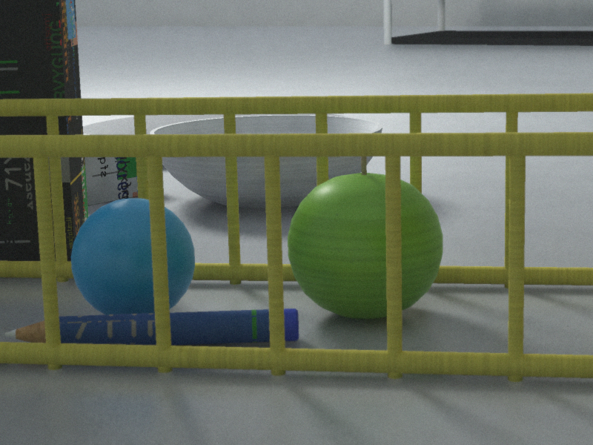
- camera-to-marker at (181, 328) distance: 52.2 cm
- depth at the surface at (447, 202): 83.3 cm
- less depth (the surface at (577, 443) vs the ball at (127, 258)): the surface at (577, 443)
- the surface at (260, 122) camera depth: 92.8 cm
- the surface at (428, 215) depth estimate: 54.5 cm
